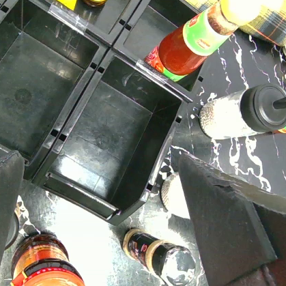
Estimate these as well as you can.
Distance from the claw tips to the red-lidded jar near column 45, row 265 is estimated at 0.12 meters.
